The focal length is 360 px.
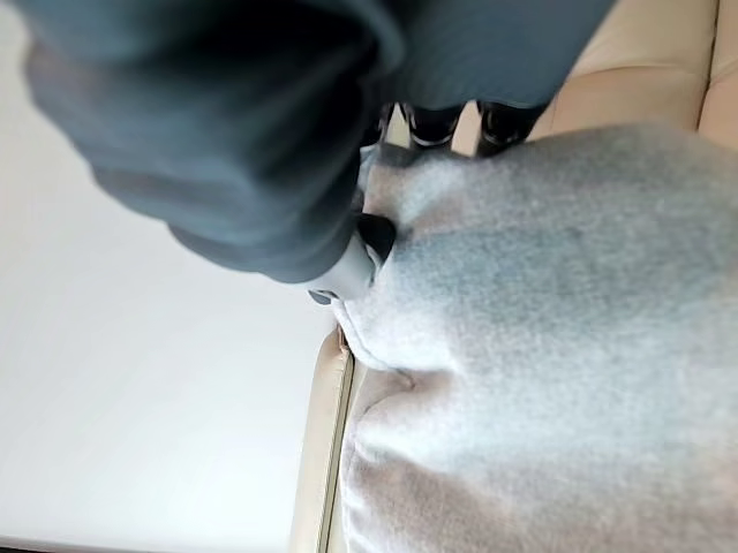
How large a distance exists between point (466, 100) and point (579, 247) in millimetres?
65

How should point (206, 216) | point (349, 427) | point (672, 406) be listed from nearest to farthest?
point (206, 216)
point (672, 406)
point (349, 427)

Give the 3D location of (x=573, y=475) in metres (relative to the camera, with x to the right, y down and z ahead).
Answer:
(0.068, 0.056, 0.111)

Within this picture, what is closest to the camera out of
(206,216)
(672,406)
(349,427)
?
(206,216)

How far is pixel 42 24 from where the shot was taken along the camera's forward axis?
35 millimetres

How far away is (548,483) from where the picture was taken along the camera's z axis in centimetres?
11.4

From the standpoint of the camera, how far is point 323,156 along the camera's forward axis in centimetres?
6.1

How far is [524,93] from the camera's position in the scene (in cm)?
7.9

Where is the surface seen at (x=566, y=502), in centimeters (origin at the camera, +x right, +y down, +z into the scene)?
(6.6, 6.5, 11.1)

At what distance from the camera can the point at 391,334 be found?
13.2cm

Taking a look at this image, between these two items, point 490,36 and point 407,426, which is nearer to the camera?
point 490,36

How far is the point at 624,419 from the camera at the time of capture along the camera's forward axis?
10.7 cm

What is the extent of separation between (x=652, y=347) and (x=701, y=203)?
0.044 m

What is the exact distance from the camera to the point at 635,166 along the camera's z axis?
10.9 centimetres

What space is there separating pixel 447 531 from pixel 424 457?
0.073 feet

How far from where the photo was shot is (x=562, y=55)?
0.229ft

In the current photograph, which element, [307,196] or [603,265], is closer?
[307,196]

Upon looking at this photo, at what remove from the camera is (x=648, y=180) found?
10.8cm

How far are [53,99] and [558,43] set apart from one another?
82mm

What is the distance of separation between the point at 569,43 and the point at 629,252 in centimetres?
7.0

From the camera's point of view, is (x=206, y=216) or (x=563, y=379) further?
(x=563, y=379)

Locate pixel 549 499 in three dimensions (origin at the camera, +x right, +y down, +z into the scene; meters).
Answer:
(0.062, 0.065, 0.113)

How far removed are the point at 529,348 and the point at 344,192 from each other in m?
0.082
